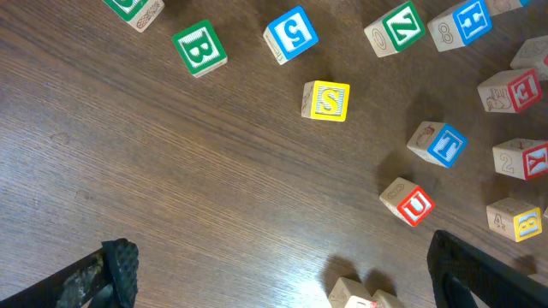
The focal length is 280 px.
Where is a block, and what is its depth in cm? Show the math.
Position in the image: (289, 35)
Opposite edges: (279, 17), (301, 52)
Size in pixels = √((301 - 279)² + (52 - 17)²) = 41 px
Real size ≈ 3.1 cm
Depth = focal length × real size / size in pixels = 280 × 3.1 / 41 = 21.2 cm
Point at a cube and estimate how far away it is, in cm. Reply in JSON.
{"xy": [396, 30], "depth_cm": 22.2}
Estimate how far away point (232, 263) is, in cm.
27.2
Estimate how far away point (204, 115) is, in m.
0.241
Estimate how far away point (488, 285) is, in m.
0.064
